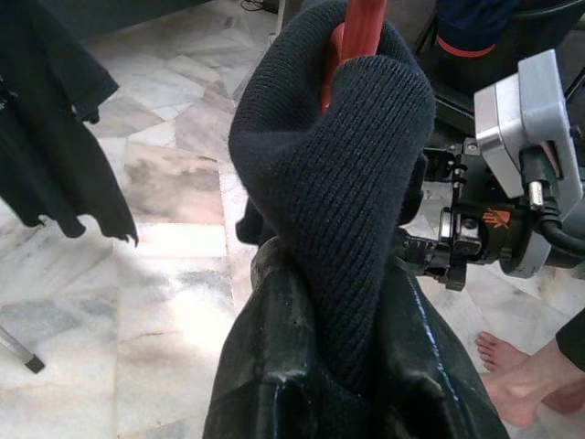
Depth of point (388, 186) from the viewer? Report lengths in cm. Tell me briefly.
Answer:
From the lens, point (388, 186) is about 6.5 centimeters away.
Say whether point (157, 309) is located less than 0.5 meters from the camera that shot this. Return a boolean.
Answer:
False
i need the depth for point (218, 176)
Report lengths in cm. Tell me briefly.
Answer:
From the lens, point (218, 176) is about 123.2 centimeters away.
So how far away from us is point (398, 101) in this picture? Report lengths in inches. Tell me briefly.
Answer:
The distance from the camera to point (398, 101) is 2.7 inches.
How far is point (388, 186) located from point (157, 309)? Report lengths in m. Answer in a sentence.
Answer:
Taking depth into account, point (388, 186) and point (157, 309) are 0.951 meters apart.
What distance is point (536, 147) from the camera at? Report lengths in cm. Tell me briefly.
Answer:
The z-distance from the camera to point (536, 147) is 13.3 centimeters.
